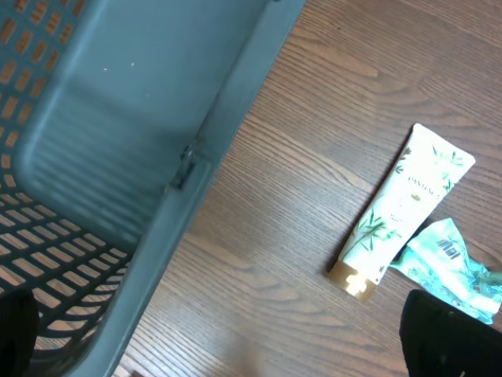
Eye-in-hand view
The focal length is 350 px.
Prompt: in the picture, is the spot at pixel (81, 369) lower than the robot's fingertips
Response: yes

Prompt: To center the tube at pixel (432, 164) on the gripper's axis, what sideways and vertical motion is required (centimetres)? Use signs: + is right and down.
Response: [24.9, 7.6]

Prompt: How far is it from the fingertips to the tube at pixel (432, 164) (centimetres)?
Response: 39.1

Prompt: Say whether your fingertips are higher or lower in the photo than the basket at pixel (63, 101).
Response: lower

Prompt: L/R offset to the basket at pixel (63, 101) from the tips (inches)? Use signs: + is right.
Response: -8.1

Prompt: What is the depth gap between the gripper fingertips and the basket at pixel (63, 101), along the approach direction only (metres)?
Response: 0.396

